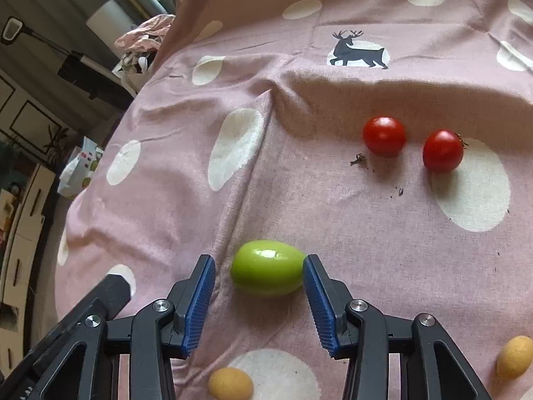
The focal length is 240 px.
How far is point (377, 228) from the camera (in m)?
0.132
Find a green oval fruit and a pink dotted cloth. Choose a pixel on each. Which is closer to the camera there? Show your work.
Green oval fruit: at (266, 273), depth ≈ 12.0 cm
Pink dotted cloth: at (298, 204), depth ≈ 16.2 cm
Compare the depths: 12.0 < 16.2
Answer: green oval fruit
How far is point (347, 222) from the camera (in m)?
0.143
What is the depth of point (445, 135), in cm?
11.3
